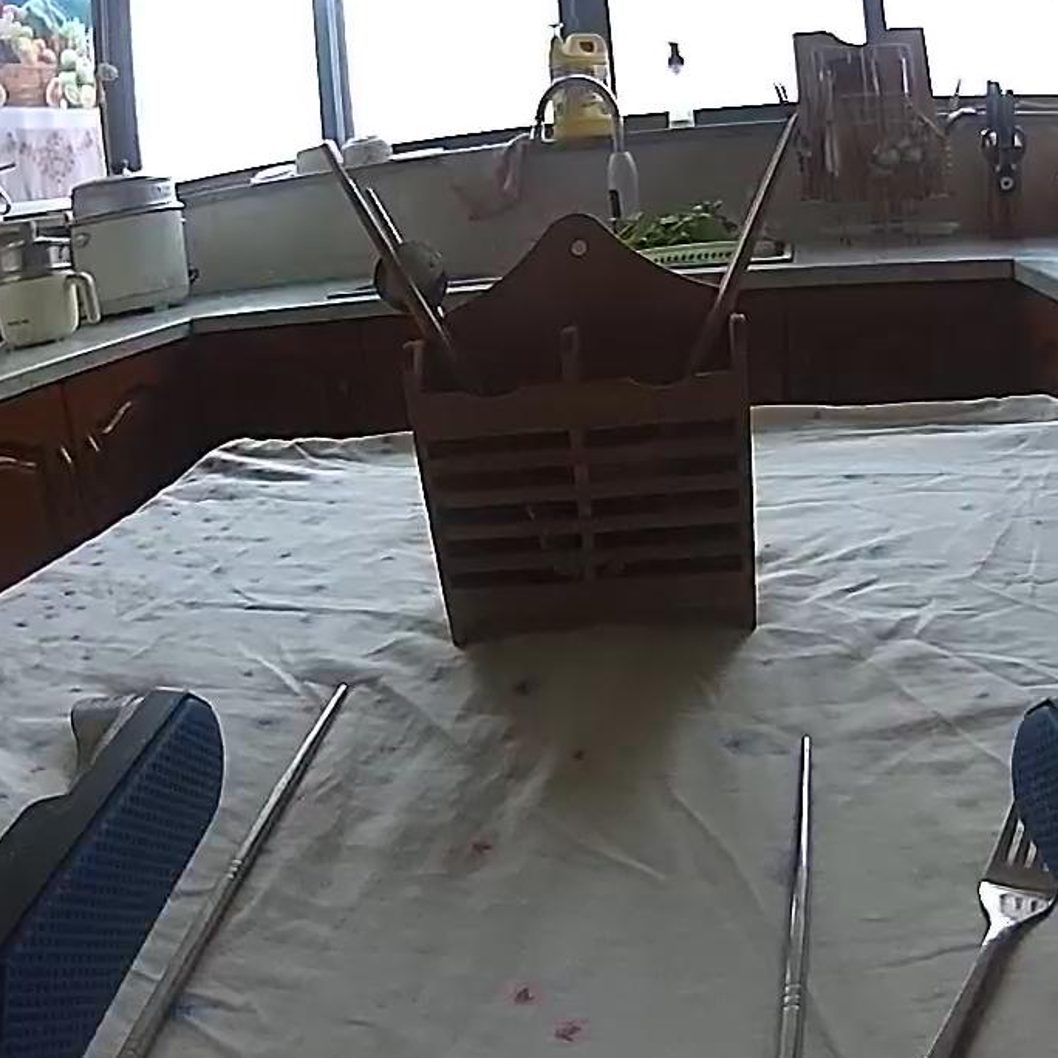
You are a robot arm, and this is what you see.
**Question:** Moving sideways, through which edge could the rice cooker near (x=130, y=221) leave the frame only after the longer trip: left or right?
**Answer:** Right

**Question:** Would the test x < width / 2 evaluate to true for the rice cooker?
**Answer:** Yes

